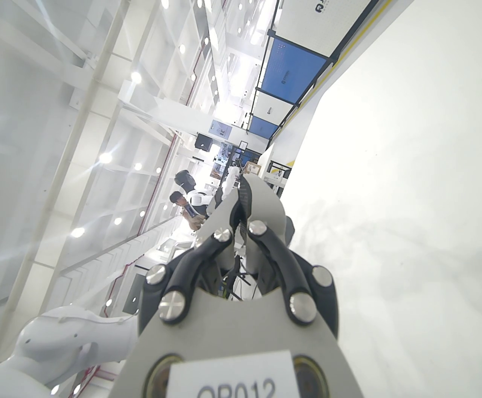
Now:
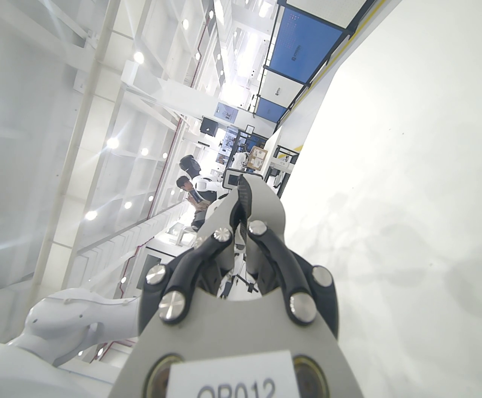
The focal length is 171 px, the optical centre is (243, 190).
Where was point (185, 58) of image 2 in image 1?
[181, 79]
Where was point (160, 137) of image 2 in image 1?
[154, 152]
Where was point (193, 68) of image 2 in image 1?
[189, 88]
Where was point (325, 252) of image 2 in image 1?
[320, 260]
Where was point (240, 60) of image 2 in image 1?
[233, 82]
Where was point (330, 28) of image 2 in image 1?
[315, 56]
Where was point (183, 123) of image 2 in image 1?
[177, 139]
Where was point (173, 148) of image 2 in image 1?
[167, 163]
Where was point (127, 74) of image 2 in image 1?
[124, 93]
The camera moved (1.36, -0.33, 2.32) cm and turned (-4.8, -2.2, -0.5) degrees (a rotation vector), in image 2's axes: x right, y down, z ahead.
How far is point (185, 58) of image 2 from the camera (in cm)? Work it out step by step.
Same point in image 1: (181, 79)
Lens distortion: small
Corrected for the turn = (181, 79) rotated by (4.8, 2.2, 0.5) degrees = (186, 59)
Parallax in x = 186 − 185 = 1 px, too small to triangulate
Depth by eye ≈ 515.3 cm
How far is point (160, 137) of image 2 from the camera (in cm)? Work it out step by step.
Same point in image 1: (154, 152)
Lens distortion: small
Corrected for the turn = (154, 152) rotated by (4.8, 2.2, 0.5) degrees = (161, 137)
Parallax in x = 161 − 160 = 1 px, too small to triangulate
Depth by eye ≈ 538.3 cm
